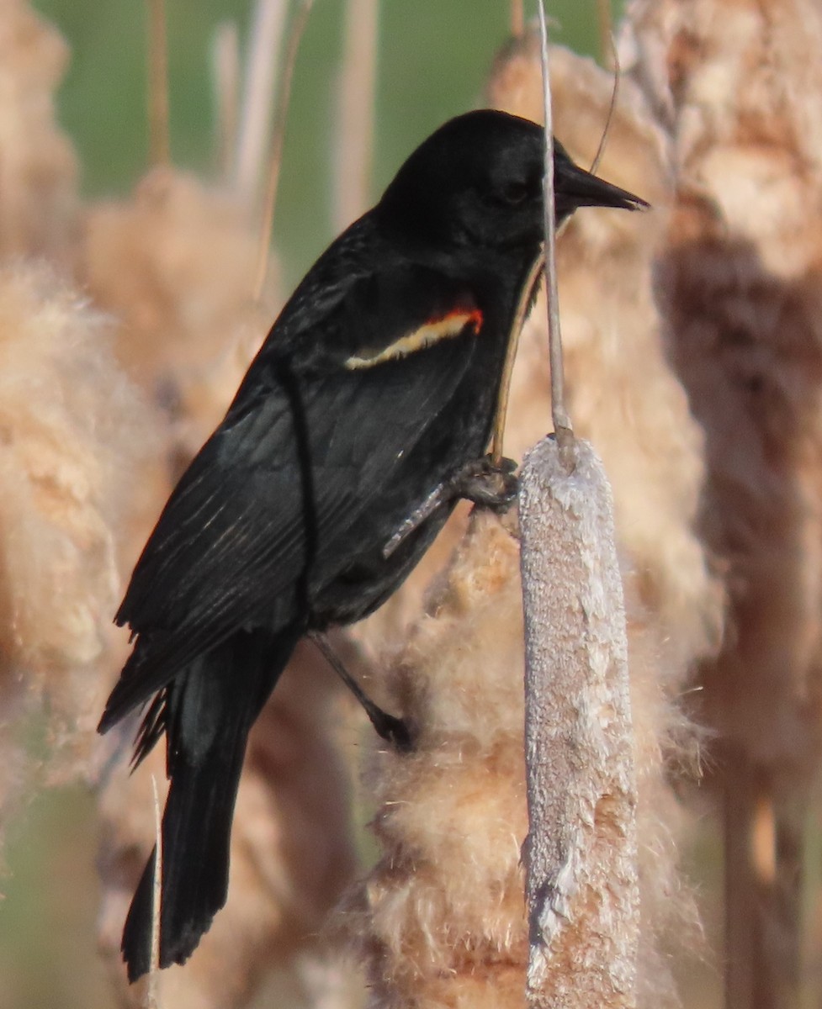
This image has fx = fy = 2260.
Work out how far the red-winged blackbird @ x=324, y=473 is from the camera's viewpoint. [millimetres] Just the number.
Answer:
484
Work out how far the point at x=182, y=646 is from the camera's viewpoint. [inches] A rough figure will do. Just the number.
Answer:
17
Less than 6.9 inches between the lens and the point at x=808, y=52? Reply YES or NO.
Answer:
NO
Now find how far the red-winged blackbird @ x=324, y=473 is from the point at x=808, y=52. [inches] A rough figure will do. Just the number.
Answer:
5
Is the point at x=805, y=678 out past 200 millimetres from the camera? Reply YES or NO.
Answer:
YES
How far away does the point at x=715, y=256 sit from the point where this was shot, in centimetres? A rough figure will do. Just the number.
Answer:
44
